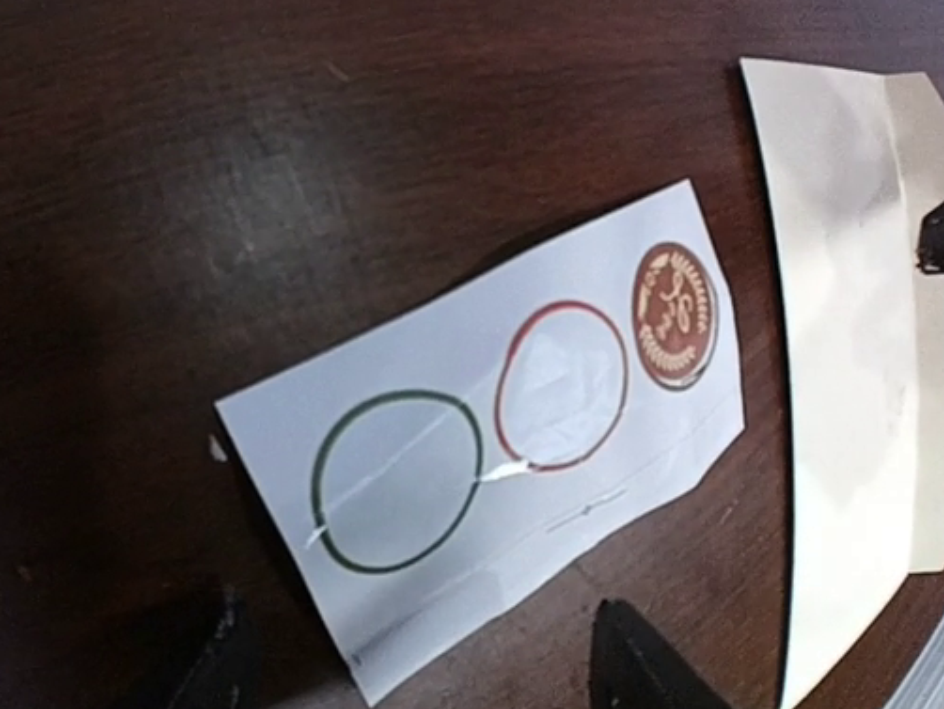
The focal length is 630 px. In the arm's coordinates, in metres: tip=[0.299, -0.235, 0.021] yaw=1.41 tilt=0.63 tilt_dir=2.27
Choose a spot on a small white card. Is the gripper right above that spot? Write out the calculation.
Small white card: at (435, 463)
Where the gripper would land: (397, 608)
Offset right in the picture: about 0.006 m
Offset up in the picture: about 0.027 m
Picture right, in the arm's axes = (cos(yaw), sin(yaw)) = (cos(1.41), sin(1.41)) = (0.160, 0.987)
Picture up, in the arm's axes = (-sin(yaw), cos(yaw)) = (-0.987, 0.160)
Move = offset right * picture right + offset up * picture up = 0.006 * (0.160, 0.987) + 0.027 * (-0.987, 0.160) = (-0.026, 0.010) m
Target = tip + move = (0.299, -0.235) + (-0.026, 0.010) = (0.273, -0.225) m
Distance to move = sqrt((-0.026)^2 + 0.010^2) = 0.028 m
Lined up (within 0.02 m)? 0.028 >= 0.02, so no
